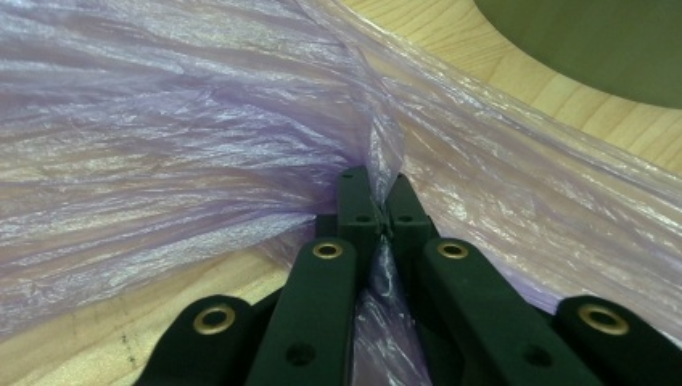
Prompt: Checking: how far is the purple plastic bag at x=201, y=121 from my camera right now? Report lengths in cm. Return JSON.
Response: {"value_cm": 12.4}

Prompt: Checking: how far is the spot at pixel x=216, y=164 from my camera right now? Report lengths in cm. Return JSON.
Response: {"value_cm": 11.5}

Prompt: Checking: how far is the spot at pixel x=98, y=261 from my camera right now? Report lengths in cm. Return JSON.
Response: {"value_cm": 9.8}

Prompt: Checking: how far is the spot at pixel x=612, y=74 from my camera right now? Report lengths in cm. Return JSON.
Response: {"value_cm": 14.3}

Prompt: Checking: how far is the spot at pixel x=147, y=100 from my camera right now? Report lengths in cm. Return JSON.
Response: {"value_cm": 13.0}

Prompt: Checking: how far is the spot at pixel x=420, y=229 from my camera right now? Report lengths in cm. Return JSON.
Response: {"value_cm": 8.3}

